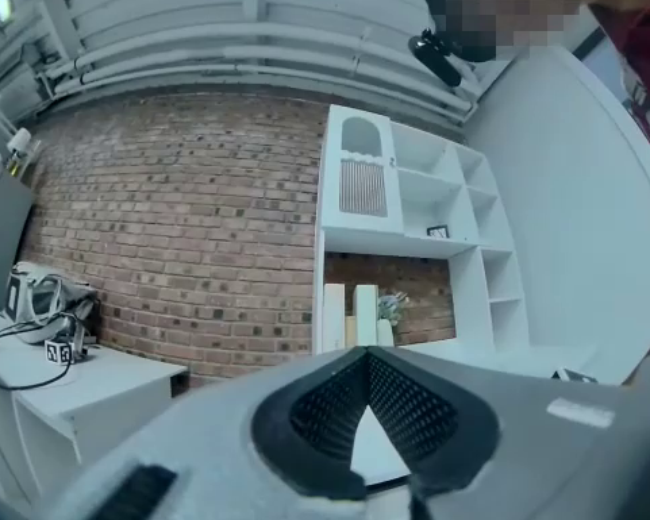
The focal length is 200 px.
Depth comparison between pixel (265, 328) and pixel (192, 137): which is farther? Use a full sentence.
Between pixel (265, 328) and pixel (192, 137), the more distant from the lens is pixel (192, 137).
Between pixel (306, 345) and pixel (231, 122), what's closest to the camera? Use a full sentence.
In this photo, of pixel (306, 345) and pixel (231, 122), the one closer to the camera is pixel (306, 345).
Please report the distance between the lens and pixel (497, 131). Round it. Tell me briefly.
Pixel (497, 131) has a depth from the camera of 1.09 m.
